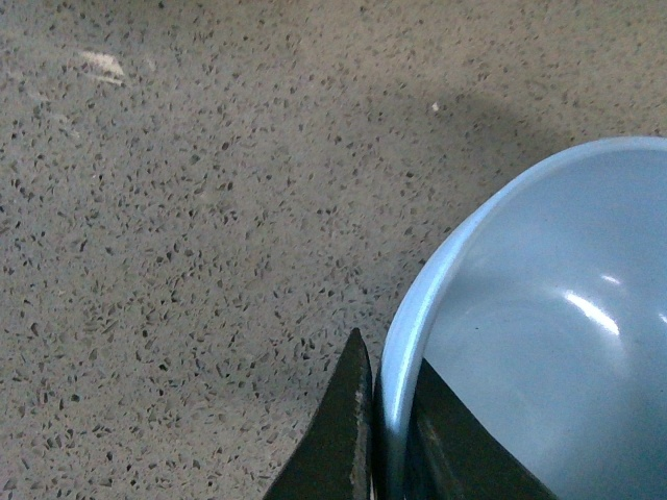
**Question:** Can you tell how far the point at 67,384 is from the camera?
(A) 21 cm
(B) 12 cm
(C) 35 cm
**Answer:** B

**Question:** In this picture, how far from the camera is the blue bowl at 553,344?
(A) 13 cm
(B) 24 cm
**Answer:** A

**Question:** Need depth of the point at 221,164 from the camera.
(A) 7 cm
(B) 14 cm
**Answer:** B

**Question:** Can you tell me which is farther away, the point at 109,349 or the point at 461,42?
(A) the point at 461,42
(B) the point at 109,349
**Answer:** A

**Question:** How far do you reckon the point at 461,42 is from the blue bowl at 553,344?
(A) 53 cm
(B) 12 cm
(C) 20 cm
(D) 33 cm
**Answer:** B

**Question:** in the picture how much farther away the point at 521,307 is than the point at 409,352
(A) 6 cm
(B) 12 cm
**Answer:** A

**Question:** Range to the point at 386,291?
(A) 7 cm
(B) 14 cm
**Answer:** B

